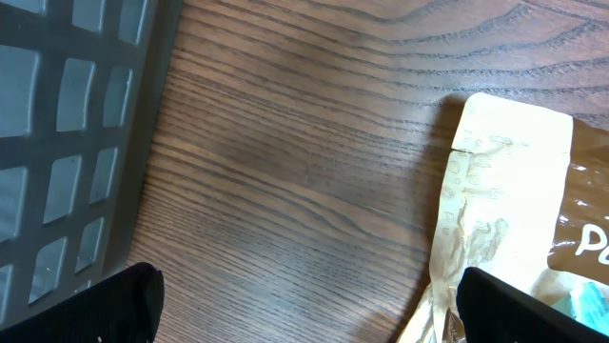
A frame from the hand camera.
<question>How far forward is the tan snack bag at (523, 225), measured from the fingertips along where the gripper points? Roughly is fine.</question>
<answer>About 3 cm</answer>
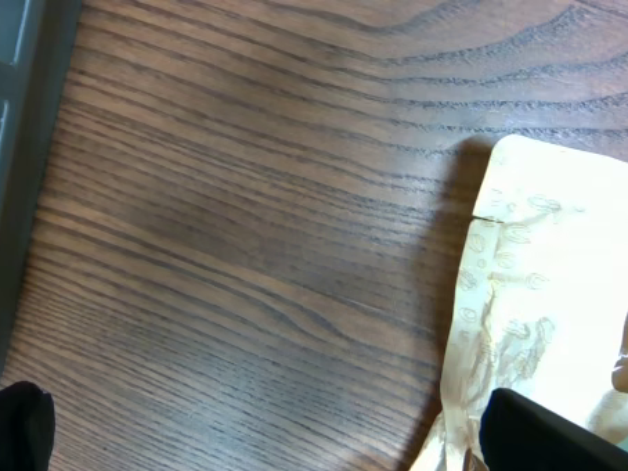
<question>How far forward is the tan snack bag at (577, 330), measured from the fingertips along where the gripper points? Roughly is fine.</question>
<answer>About 3 cm</answer>
